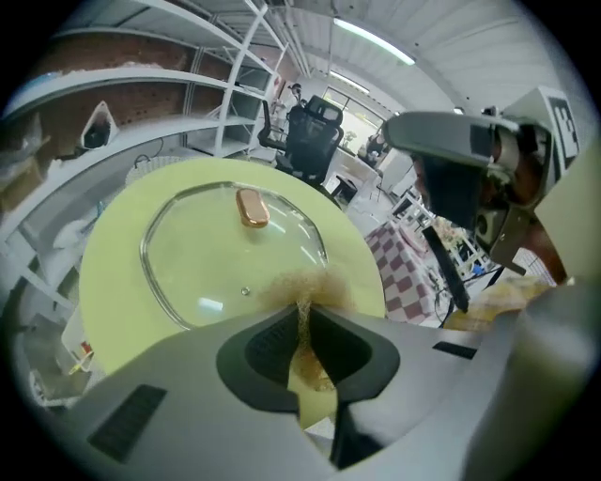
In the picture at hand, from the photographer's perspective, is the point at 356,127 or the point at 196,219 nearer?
the point at 196,219

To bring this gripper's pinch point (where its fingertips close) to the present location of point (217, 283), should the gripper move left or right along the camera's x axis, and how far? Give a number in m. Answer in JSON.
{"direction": "left", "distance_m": 0.117}

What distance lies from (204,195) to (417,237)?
1.234 metres

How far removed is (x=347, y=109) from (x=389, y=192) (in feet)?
12.129

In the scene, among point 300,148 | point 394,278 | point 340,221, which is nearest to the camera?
point 340,221

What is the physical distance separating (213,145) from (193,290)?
2385 millimetres

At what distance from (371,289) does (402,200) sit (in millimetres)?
3743

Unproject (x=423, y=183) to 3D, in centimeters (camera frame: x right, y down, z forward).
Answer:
(11.4, -4.9, 10.5)

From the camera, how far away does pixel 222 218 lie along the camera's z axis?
234 mm

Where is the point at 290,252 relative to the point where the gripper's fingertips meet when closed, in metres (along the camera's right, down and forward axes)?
(-0.027, -0.025, 0.141)

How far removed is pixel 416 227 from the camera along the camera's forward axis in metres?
3.329

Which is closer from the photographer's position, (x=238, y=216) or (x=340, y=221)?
(x=238, y=216)

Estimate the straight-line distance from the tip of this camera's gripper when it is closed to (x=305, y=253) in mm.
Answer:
155

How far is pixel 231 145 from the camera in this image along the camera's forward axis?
1.946 metres

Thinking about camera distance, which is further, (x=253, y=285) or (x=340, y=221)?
(x=340, y=221)

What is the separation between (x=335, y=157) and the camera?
156.8 centimetres

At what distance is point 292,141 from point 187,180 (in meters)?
1.019

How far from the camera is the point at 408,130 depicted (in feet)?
0.237

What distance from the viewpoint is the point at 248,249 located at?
21.9 cm

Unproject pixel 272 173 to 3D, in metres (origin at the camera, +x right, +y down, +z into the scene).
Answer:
(-0.092, -0.206, 0.436)

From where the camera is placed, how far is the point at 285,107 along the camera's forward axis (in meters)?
2.415

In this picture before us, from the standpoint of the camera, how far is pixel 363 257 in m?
0.335

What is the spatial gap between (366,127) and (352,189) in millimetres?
5519

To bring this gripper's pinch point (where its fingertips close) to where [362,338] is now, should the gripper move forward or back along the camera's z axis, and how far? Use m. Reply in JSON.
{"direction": "back", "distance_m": 0.050}

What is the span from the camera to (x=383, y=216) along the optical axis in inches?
126.57

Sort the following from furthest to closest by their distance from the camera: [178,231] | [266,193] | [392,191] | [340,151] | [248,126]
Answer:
[392,191]
[248,126]
[340,151]
[266,193]
[178,231]

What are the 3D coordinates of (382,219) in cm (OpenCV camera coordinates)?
(190.2, -39.8, 305.0)
